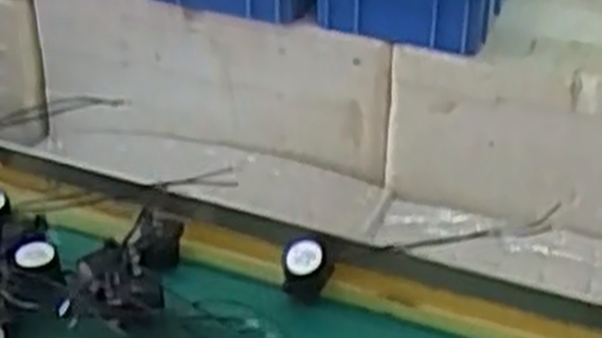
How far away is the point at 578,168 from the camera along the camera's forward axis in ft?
2.292

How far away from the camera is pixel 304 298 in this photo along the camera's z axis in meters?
0.632

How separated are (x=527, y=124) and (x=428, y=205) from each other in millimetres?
109

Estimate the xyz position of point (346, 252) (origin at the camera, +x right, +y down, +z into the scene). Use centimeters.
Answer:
(2.7, 4.9, 61.9)

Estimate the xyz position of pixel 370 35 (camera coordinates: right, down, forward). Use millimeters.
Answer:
(50, -96, 735)

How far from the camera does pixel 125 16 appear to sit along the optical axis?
32.08 inches

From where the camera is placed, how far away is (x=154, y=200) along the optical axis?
2.184ft

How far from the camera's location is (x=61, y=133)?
88.6 cm

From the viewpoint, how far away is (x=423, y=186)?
767 mm

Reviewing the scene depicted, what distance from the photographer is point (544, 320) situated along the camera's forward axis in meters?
0.588

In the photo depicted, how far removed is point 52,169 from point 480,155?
0.956ft

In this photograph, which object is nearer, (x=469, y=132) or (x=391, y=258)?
(x=391, y=258)

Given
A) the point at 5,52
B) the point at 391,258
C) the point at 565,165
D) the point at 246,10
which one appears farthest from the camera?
the point at 5,52

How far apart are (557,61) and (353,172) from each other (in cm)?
18.9

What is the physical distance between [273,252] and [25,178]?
0.588ft

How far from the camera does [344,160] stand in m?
0.797

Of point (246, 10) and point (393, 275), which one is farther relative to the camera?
point (246, 10)

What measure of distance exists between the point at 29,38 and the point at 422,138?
353mm

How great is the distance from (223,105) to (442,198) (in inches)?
7.61

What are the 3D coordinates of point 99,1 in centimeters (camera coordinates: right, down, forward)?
(-15.7, -13.2, 82.5)

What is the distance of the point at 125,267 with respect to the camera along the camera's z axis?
24.12 inches

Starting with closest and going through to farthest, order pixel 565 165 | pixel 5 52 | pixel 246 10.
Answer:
pixel 565 165
pixel 246 10
pixel 5 52
